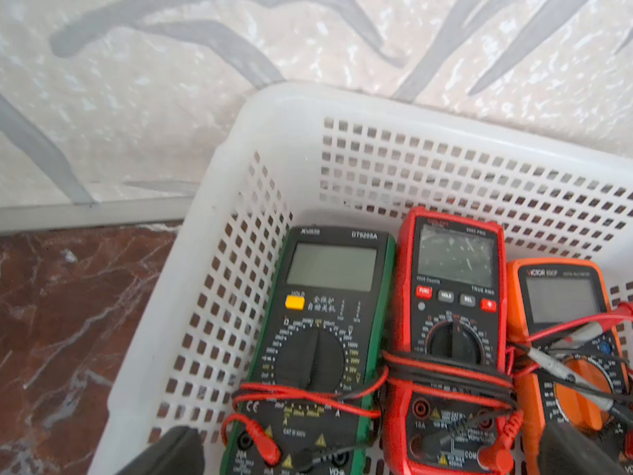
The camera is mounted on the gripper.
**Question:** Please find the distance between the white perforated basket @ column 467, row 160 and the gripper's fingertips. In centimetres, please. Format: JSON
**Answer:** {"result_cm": 21.1}

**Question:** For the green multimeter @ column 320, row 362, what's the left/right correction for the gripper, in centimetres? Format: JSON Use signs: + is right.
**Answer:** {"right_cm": -3.1}

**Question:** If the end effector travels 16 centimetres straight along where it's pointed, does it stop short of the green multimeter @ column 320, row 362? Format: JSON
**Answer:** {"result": false}

